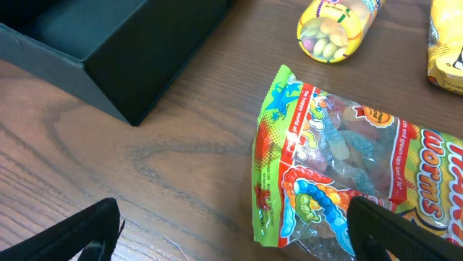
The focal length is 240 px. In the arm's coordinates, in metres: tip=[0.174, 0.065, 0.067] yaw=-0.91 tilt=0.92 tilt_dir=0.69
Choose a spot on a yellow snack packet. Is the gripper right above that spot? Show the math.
Yellow snack packet: pixel (445, 29)
Where the gripper would land: (233, 232)
Offset right in the picture ≈ 0.192 m
Offset up in the picture ≈ 0.165 m
Picture right, in the arm's axes = (cos(yaw), sin(yaw)) = (cos(-0.91), sin(-0.91)) = (0.614, -0.790)
Picture up, in the arm's axes = (-sin(yaw), cos(yaw)) = (0.790, 0.614)
Move = offset right × picture right + offset up × picture up = 0.192 × (0.614, -0.790) + 0.165 × (0.790, 0.614) = (0.248, -0.050) m
Target = tip + move = (0.174, 0.065) + (0.248, -0.050) = (0.422, 0.015) m
Length of the move = √(0.248² + (-0.050)²) = 0.253 m
Lined up (within 0.02 m)? 0.253 ≥ 0.02, so no
